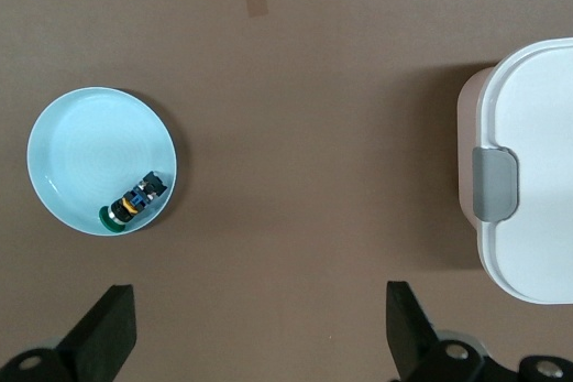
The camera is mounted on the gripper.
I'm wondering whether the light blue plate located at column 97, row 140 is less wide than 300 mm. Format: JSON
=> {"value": true}
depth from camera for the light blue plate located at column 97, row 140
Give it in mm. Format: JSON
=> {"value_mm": 534}
